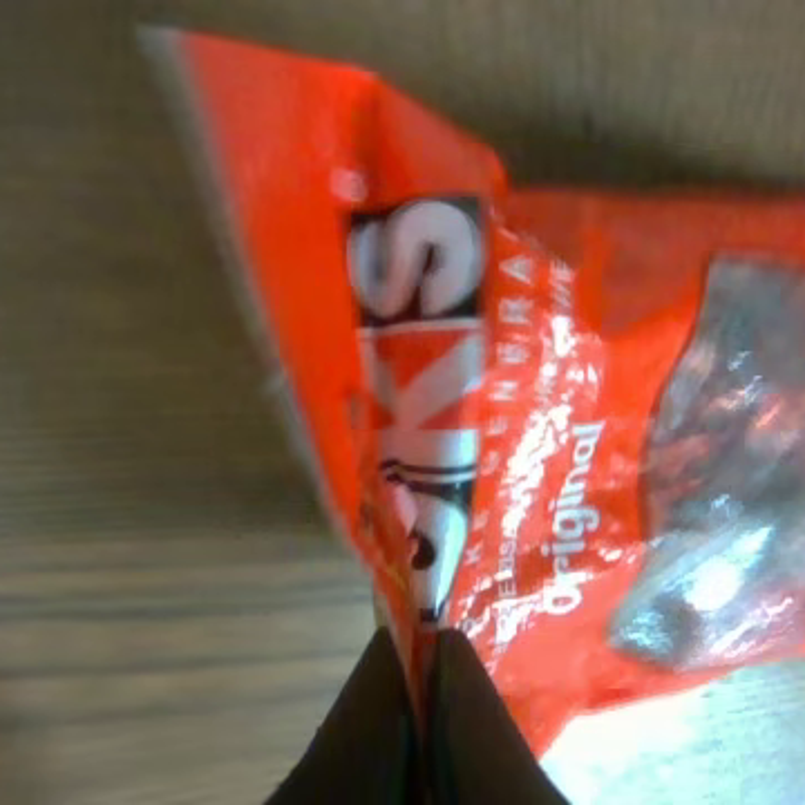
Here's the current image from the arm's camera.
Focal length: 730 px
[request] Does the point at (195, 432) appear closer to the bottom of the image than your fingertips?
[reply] No.
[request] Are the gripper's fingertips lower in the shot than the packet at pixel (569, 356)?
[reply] Yes.
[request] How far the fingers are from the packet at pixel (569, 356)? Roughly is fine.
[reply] Approximately 7 cm.
